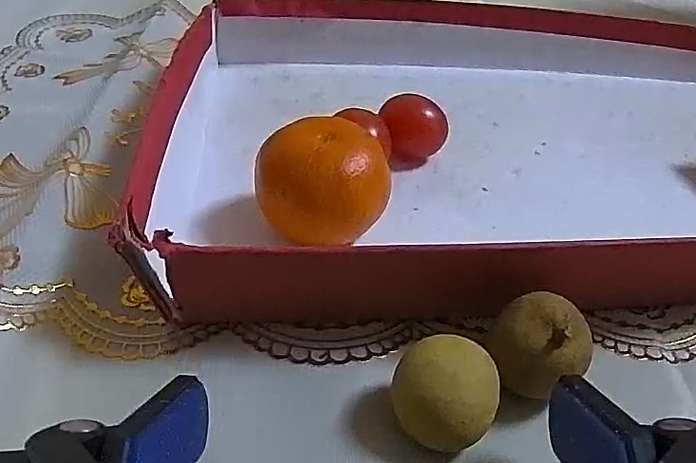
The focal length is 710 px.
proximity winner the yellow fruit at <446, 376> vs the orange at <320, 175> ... the yellow fruit
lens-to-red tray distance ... 11 in
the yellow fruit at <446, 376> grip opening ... 1 in
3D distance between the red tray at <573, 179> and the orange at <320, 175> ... 5 in
